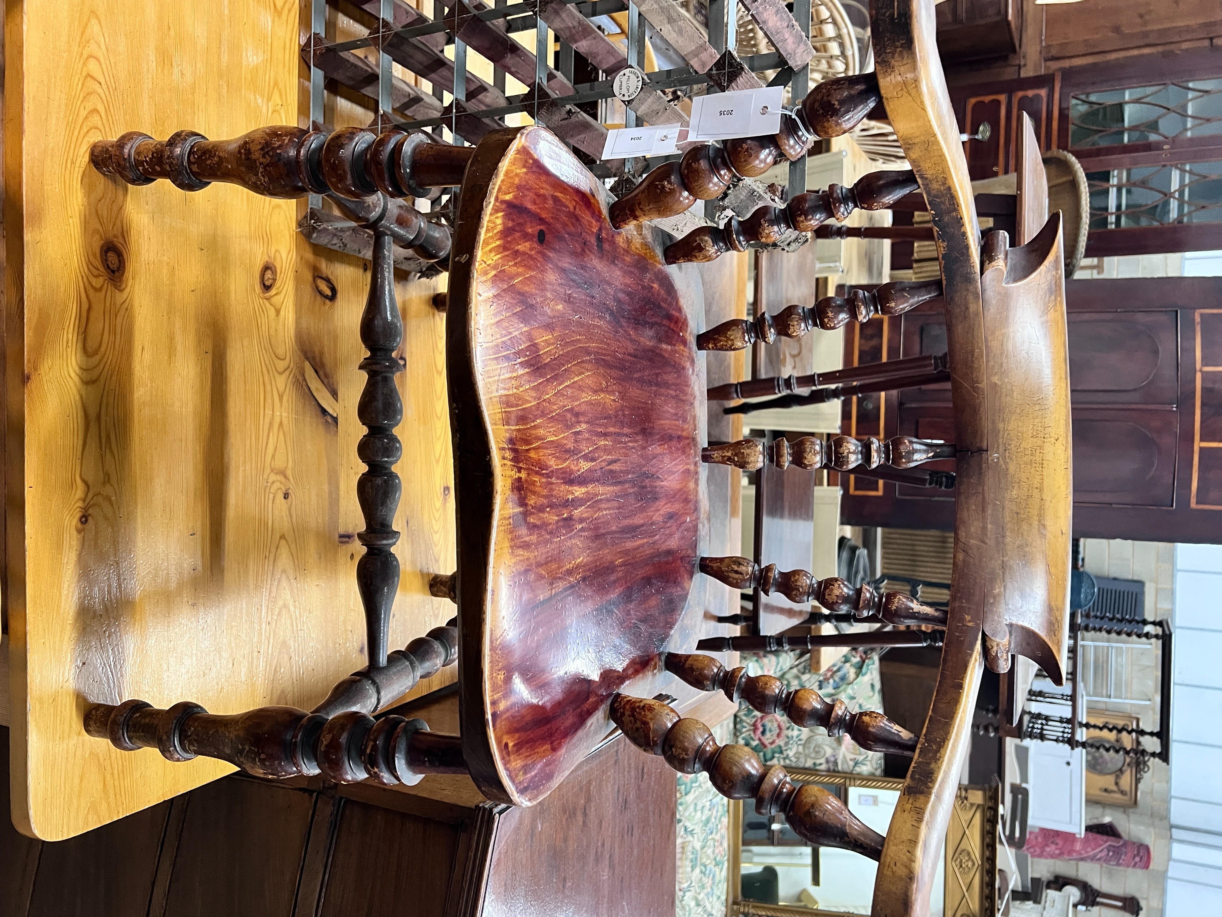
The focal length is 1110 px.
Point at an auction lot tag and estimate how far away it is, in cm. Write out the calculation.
Location: (737, 114)
Opposite edges: (692, 122), (782, 103)
Size in pixels = sqrt((782 - 692)^2 + (122 - 103)^2) = 92 px
Physical size: about 7.4 cm
Distance = focal length * physical size / size in pixels = 1110 * 7.4 / 92 = 89.3 cm
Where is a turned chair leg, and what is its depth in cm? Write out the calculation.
Location: (301, 730)
Opposite edges: (95, 737), (455, 737)
Size in pixels = 455 - 95 = 360 px
Physical size: about 28.8 cm
Distance = focal length * physical size / size in pixels = 1110 * 28.8 / 360 = 88.8 cm
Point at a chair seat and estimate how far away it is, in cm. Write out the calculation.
Location: (565, 460)
Opposite edges: (540, 797), (560, 142)
Size in pixels = sqrt((560 - 540)^2 + (797 - 142)^2) = 655 px
Physical size: about 50.8 cm
Distance = focal length * physical size / size in pixels = 1110 * 50.8 / 655 = 86.1 cm
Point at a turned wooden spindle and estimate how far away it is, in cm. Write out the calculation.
Location: (379, 451)
Opposite edges: (375, 664), (383, 231)
Size in pixels = sqrt((383 - 375)^2 + (664 - 231)^2) = 433 px
Physical size: about 41.4 cm
Distance = focal length * physical size / size in pixels = 1110 * 41.4 / 433 = 106.1 cm
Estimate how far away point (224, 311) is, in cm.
107.4
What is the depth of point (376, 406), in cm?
105.4
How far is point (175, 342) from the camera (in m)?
1.027
